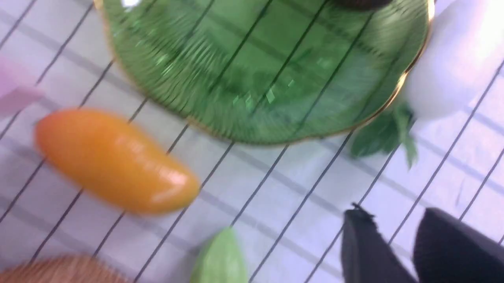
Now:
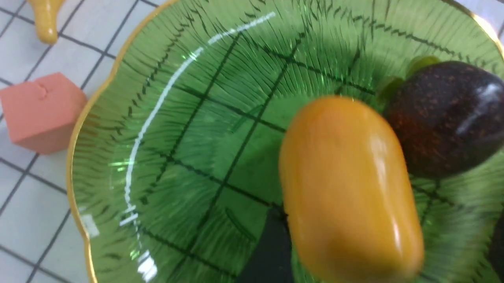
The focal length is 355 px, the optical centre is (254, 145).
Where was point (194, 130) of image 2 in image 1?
out of view
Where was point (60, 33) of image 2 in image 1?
out of view
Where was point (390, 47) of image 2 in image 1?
out of view
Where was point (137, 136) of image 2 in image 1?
out of view
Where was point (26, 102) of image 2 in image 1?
out of view
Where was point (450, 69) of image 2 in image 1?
out of view
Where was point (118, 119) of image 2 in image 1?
out of view
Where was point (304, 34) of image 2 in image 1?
out of view
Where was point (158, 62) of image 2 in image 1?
out of view
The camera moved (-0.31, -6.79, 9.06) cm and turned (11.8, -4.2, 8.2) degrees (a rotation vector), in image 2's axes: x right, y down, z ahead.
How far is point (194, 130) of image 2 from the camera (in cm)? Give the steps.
Match in image 1: out of view, so can't triangulate
Estimated depth ≈ 23.7 cm
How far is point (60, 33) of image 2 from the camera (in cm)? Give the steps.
Match in image 1: out of view, so can't triangulate
Estimated depth ≈ 27.3 cm
